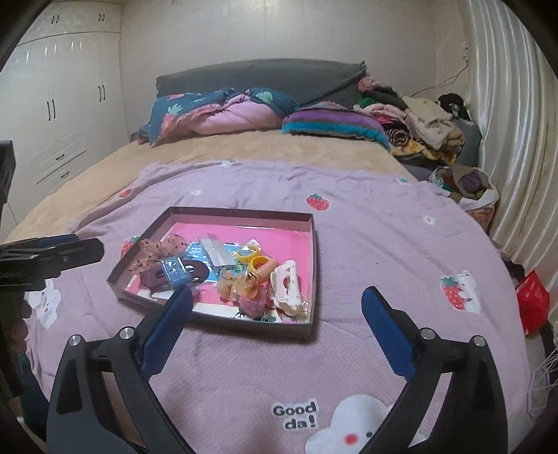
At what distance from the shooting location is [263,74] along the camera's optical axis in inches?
64.32

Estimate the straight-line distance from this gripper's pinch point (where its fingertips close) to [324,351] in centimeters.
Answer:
14.5

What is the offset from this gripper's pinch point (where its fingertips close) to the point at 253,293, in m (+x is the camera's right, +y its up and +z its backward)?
(-0.029, -0.040, -0.118)

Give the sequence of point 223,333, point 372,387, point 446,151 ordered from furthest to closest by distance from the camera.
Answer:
1. point 446,151
2. point 223,333
3. point 372,387

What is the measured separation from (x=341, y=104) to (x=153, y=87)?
2.14 m

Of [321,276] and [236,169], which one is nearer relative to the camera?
[321,276]

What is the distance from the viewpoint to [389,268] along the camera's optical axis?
1.025ft

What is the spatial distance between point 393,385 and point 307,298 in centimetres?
16.5

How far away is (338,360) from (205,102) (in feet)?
4.71

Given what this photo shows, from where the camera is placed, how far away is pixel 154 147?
1154 mm

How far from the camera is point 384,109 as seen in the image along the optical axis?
4.187ft

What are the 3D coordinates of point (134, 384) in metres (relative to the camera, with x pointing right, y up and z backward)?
(-0.043, -0.046, -0.041)

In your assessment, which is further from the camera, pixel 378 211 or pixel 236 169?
pixel 236 169

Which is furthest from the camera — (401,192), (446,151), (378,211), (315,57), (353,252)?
(315,57)

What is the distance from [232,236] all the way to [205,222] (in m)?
0.08

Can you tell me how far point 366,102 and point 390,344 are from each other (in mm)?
1898

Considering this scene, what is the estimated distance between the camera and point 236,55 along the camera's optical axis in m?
1.63

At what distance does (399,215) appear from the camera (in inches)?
17.01

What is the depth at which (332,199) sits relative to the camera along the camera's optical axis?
1.622ft

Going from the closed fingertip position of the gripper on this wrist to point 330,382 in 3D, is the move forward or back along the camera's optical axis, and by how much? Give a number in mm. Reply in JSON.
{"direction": "forward", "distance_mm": 54}

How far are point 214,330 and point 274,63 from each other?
2.21 meters

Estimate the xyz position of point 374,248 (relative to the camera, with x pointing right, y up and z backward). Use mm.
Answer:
(171, -34, -350)

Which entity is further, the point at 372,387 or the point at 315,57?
the point at 315,57

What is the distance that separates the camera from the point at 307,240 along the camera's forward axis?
0.38 m

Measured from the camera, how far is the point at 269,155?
31.80 inches

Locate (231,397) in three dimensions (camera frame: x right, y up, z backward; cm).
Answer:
(-4.9, -17.9, -17.3)

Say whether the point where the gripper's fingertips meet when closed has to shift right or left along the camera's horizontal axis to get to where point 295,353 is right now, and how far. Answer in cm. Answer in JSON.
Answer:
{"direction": "right", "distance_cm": 2.0}
